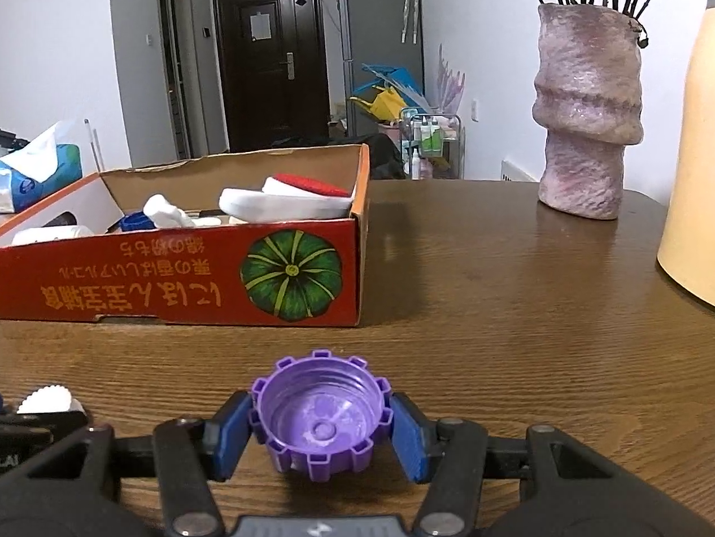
Is the purple notched cap at (318, 417) small enough across to fit a 83 millimeters opening?
yep
What's the z-distance of the purple notched cap at (318, 417) from the camera? Roughly is fine.
approximately 146 millimeters
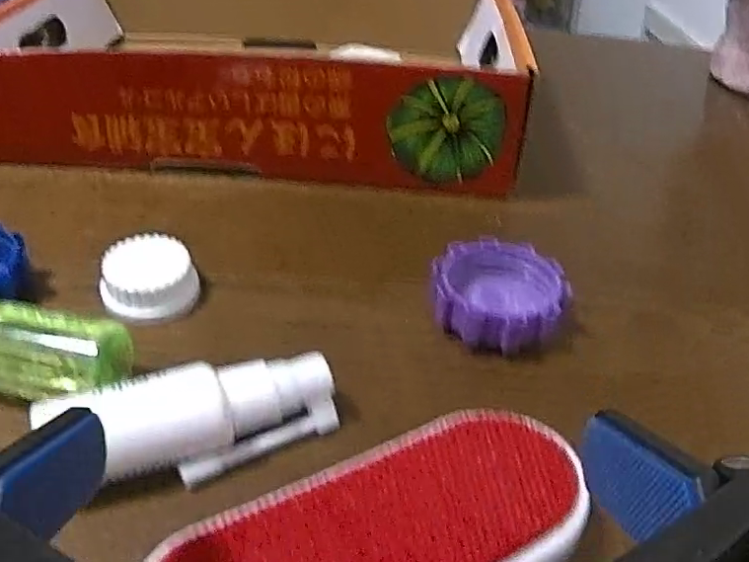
Is the white cap at (148, 278) small enough across to fit a 22 millimeters opening?
nope
What's the z-distance of the red open cardboard box at (237, 122) from the camera? Roughly is fine.
approximately 363 millimeters
